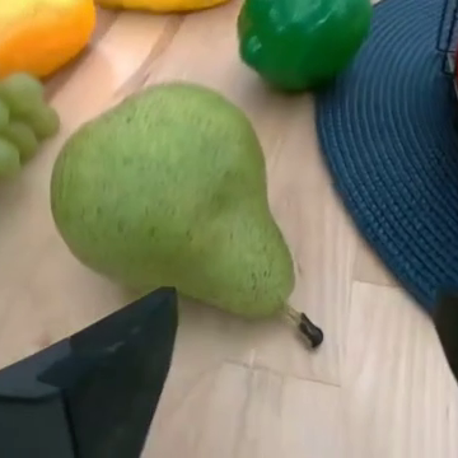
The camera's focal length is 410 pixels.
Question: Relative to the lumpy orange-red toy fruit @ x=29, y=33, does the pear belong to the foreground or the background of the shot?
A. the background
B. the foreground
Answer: B

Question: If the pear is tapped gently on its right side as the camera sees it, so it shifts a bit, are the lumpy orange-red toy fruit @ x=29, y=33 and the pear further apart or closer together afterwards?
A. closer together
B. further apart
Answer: A

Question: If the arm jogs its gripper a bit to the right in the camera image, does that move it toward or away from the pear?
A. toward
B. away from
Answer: B

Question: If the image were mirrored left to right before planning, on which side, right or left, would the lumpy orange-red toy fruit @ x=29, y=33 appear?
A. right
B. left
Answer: A

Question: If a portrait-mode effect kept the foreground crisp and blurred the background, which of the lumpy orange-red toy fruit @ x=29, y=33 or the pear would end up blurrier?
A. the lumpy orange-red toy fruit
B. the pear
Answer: A

